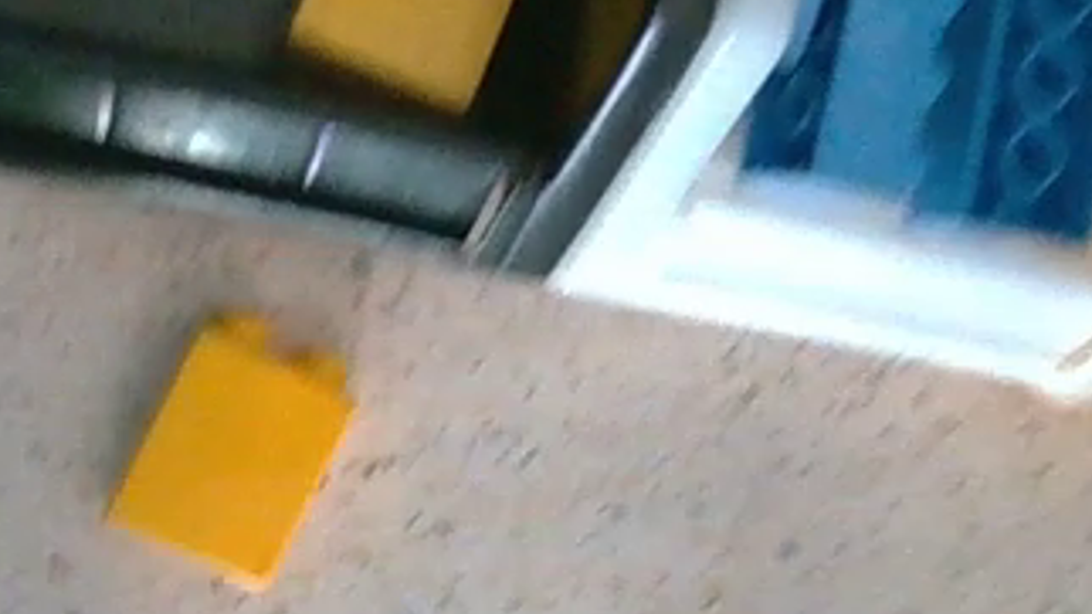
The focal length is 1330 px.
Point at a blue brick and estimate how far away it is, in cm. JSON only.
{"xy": [1039, 42], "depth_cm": 25.3}
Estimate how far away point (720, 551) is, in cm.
27.7
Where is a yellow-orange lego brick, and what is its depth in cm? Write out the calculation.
Location: (225, 473)
Endpoints: (186, 550), (286, 357)
Size in the image = √((286 − 186)² + (550 − 357)²) = 217 px
Actual size ≈ 3.8 cm
Depth = focal length × actual size ÷ size in the image = 1330 × 3.8 ÷ 217 = 23.3 cm
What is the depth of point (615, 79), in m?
0.19
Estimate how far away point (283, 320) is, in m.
0.25
